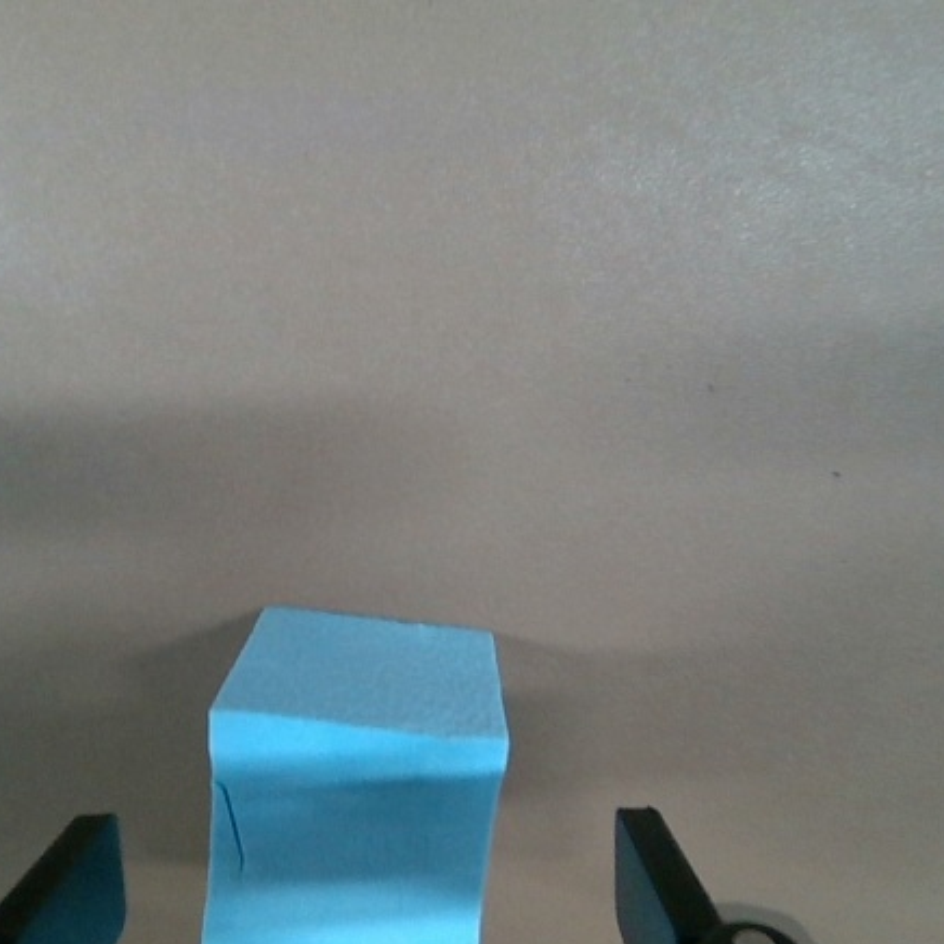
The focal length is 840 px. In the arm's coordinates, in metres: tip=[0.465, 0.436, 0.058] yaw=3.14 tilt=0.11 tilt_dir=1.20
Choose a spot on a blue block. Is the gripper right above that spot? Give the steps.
Blue block: at (356, 826)
Going straight down, the gripper lands at: (370, 826)
Offset right in the image ≈ -0.003 m
Offset up in the image ≈ 0.000 m
Image right, in the arm's axes = (cos(yaw), sin(yaw)) = (cos(3.14), sin(3.14)) = (-1.000, 0.002)
Image up, in the arm's axes = (-sin(yaw), cos(yaw)) = (-0.002, -1.000)
Move = offset right × image right + offset up × image up = -0.003 × (-1.000, 0.002) + 0.000 × (-0.002, -1.000) = (0.003, 0.000) m
Target = tip + move = (0.465, 0.436) + (0.003, 0.000) = (0.468, 0.436) m
Length of the move = √(0.003² + 0.000²) = 0.003 m
Lined up (within 0.02 m)? 0.003 < 0.02, so yes
